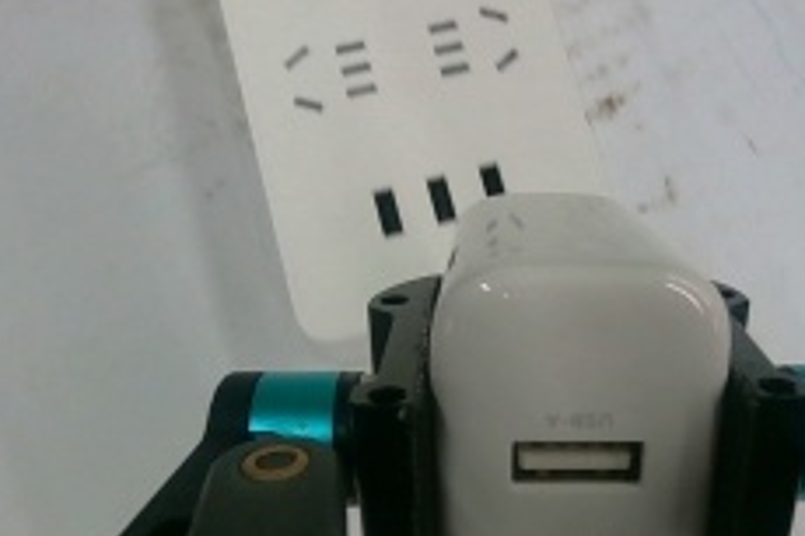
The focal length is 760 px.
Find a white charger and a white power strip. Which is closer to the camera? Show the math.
White charger: pixel (579, 338), depth ≈ 8.1 cm
White power strip: pixel (404, 75), depth ≈ 20.0 cm
Comparison: 8.1 < 20.0
Answer: white charger
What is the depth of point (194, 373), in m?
0.214
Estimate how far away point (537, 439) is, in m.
0.084
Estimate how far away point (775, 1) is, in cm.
24.3
